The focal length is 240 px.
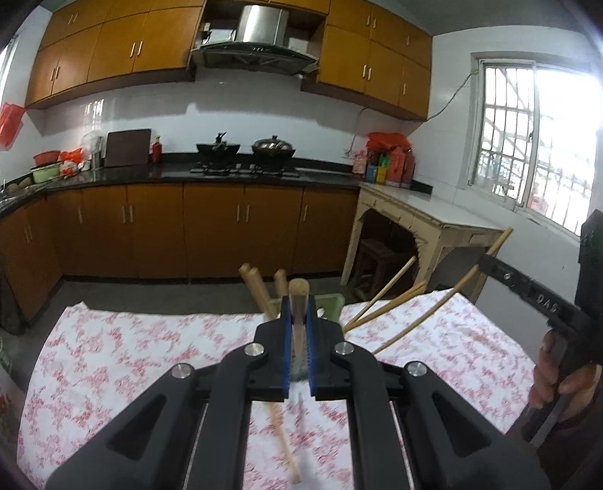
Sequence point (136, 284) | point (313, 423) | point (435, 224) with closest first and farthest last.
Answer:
point (313, 423) < point (435, 224) < point (136, 284)

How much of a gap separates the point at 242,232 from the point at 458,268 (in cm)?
169.7

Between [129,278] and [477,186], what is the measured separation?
285.2 centimetres

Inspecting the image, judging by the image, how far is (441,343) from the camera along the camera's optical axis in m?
0.49

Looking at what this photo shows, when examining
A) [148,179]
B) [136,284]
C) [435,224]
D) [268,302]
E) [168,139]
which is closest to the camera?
[268,302]

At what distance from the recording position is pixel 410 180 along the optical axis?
6.569 ft

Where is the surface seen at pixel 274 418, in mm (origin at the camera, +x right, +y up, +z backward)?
(-41, -272, -296)

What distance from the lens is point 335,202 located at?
1615mm

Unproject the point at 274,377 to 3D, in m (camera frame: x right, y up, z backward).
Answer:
(-0.009, -0.043, -0.067)

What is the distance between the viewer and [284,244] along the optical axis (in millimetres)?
1642

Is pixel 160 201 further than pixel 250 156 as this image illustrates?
No

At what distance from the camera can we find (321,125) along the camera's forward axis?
1.89 meters

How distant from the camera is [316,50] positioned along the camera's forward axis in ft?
4.41

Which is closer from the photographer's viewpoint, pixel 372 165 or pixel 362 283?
pixel 362 283

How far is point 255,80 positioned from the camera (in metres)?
1.56

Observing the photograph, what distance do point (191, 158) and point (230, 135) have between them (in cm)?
36.2

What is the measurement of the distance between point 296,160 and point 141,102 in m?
1.46

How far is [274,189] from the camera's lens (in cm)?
144.4

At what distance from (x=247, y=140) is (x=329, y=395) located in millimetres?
1975

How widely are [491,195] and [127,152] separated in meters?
2.80

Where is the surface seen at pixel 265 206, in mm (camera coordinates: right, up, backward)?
(-228, 245, -1474)

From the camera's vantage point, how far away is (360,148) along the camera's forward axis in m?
2.09

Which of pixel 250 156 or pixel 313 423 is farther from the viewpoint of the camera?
pixel 250 156
